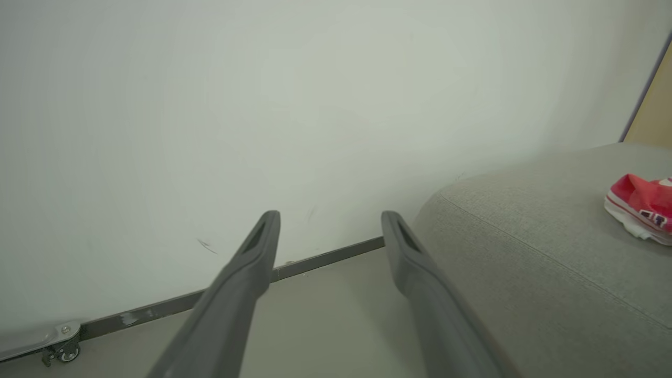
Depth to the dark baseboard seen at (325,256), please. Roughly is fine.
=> About 804 mm.
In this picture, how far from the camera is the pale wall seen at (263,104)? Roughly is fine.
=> I'd estimate 546 mm.
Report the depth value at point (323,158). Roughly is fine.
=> About 662 mm from the camera.
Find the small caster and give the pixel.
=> (63,355)
